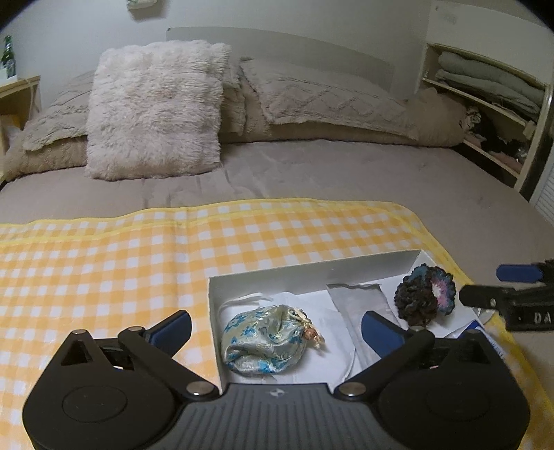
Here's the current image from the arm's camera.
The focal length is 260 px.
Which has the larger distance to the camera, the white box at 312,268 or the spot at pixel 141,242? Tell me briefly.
The spot at pixel 141,242, it's more distant.
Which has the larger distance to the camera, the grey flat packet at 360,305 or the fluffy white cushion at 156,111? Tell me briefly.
The fluffy white cushion, it's more distant.
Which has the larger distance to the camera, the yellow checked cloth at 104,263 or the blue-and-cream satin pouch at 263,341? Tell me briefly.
The yellow checked cloth, it's more distant.
